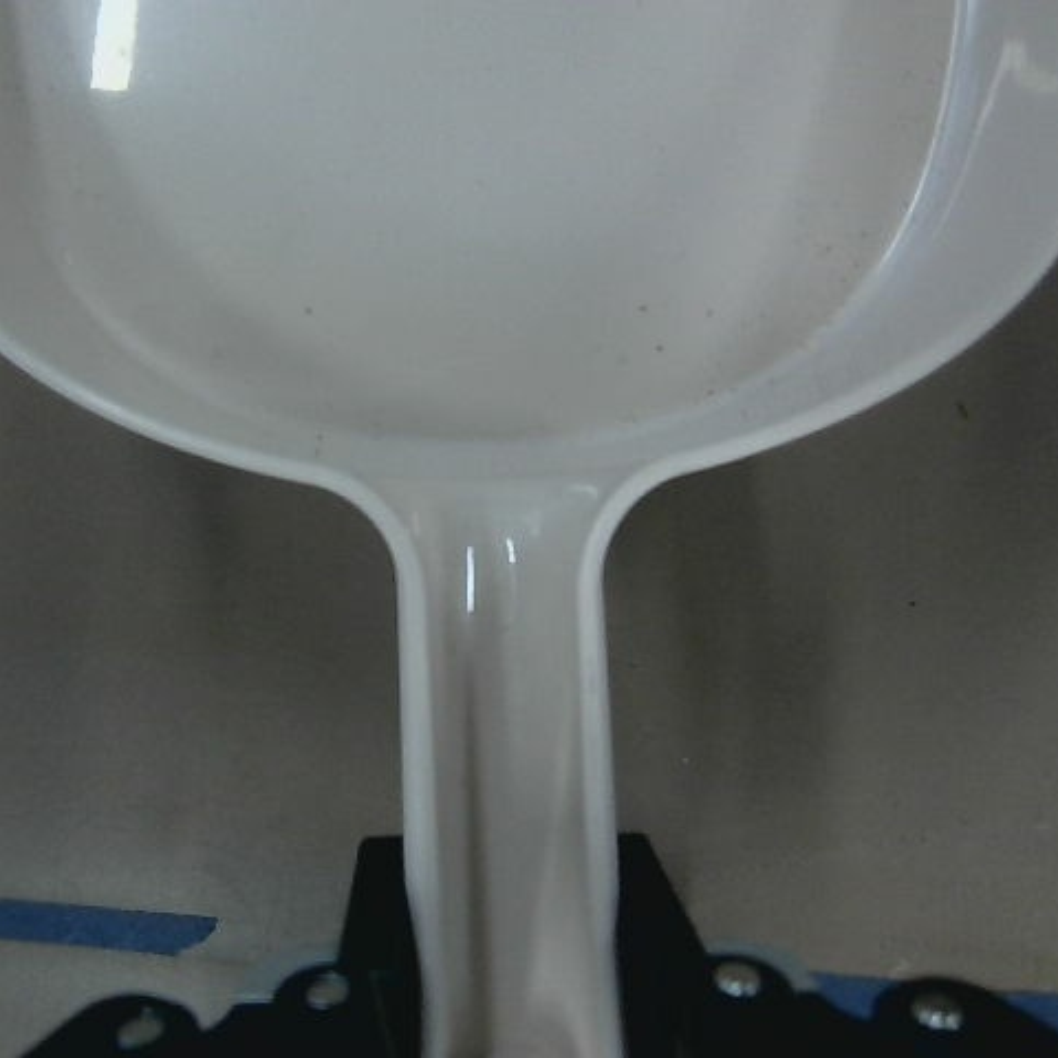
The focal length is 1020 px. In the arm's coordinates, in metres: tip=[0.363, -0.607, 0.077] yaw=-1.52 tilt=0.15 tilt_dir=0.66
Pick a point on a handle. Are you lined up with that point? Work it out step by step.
Handle: pixel (505, 743)
Where the gripper would land: (503, 905)
Offset right in the picture ~ 0.000 m
Offset up in the picture ~ 0.028 m
Picture right, in the arm's axes = (cos(yaw), sin(yaw)) = (cos(-1.52), sin(-1.52)) = (0.051, -0.999)
Picture up, in the arm's axes = (-sin(yaw), cos(yaw)) = (0.999, 0.051)
Move = offset right * picture right + offset up * picture up = 0.000 * (0.051, -0.999) + 0.028 * (0.999, 0.051) = (0.028, 0.001) m
New position = tip + move = (0.363, -0.607) + (0.028, 0.001) = (0.391, -0.606) m
Length of the move = sqrt(0.028**2 + 0.001**2) = 0.028 m
Lined up (within 0.02 m)? 0.028 >= 0.02, so no
